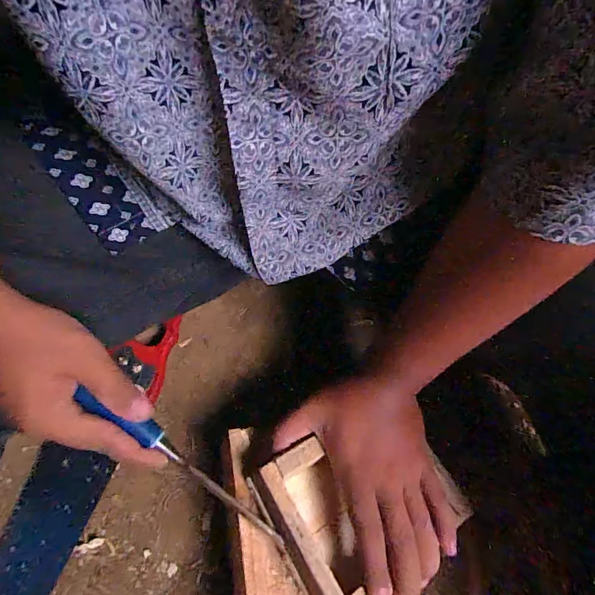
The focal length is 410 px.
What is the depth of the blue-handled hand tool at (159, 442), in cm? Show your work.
Opposite edges: (74, 392), (284, 543)
Real size parallel to the image plane: about 19.2 cm
Size in pixels = sqrt((284 - 74)^2 + (543 - 392)^2) = 259 px
Depth = focal length * real size / size in pixels = 410 * 19.2 / 259 = 30.4 cm
